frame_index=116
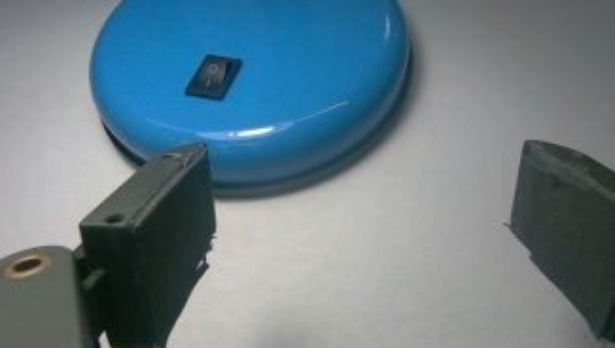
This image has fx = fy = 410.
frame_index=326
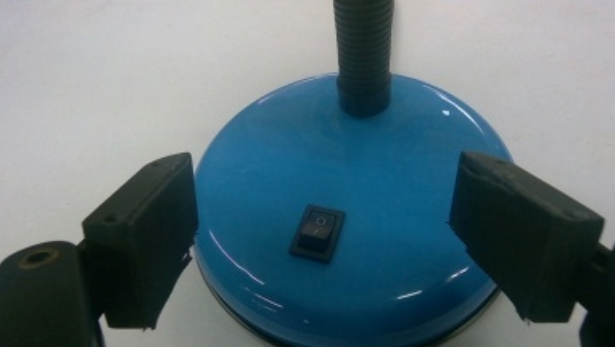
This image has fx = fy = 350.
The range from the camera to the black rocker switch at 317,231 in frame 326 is 12.4 cm.
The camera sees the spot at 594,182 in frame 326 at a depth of 15.4 cm.
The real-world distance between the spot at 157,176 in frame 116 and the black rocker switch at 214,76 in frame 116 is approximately 8.4 cm.
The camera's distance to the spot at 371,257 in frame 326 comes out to 12.0 cm.
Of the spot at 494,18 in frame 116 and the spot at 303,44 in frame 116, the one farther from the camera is the spot at 494,18 in frame 116.
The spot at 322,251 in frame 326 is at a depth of 12.1 cm.
